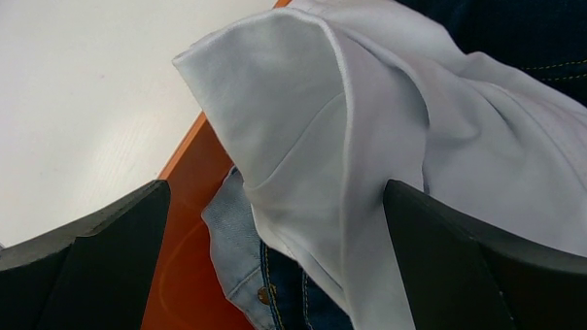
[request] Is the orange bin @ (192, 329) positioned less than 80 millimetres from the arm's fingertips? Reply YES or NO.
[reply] NO
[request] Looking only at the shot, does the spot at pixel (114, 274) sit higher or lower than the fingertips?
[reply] lower
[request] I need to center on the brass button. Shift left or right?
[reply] left
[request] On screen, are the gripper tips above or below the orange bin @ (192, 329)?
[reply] above
